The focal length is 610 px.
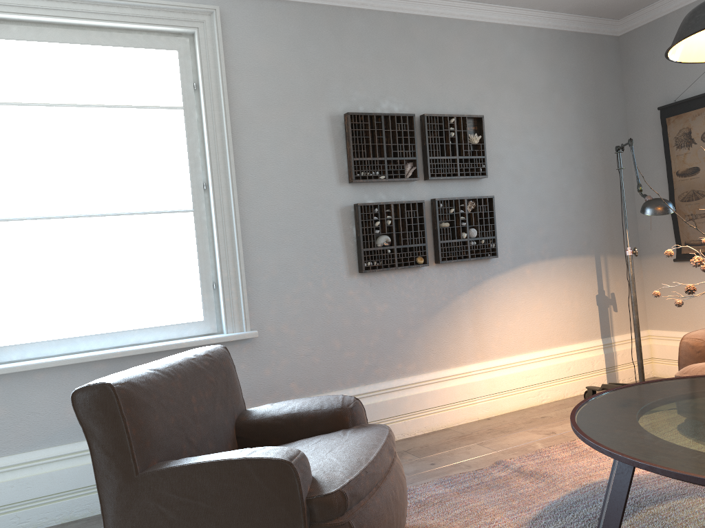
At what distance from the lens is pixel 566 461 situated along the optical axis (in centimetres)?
297

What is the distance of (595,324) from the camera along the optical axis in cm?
450

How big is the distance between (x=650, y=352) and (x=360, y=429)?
10.6ft

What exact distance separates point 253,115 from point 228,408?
5.60 feet

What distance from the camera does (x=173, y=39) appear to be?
329cm

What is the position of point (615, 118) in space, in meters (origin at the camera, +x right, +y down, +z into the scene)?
(2.02, -1.09, 4.69)

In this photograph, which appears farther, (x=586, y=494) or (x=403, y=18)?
(x=403, y=18)

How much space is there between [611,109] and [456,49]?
145 cm

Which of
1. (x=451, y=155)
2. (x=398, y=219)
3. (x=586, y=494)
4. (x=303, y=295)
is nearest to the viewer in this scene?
(x=586, y=494)

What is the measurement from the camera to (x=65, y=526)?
2.84 m

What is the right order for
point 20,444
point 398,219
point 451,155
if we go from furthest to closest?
1. point 451,155
2. point 398,219
3. point 20,444

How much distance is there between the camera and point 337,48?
12.1 feet

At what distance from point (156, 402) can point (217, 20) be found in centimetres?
220

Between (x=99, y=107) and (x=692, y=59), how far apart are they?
266cm

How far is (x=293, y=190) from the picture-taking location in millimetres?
3514

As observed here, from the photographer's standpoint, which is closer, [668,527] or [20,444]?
[668,527]

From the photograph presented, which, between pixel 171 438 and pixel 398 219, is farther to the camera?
pixel 398 219

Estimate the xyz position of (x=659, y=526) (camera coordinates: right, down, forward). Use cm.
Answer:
(113, 98, 224)

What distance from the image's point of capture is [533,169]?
170 inches

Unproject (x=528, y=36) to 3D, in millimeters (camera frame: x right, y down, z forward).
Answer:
(1253, -1598, 4350)

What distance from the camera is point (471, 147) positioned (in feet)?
13.1

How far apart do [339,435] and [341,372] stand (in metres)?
1.27

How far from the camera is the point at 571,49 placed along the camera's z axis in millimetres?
4523
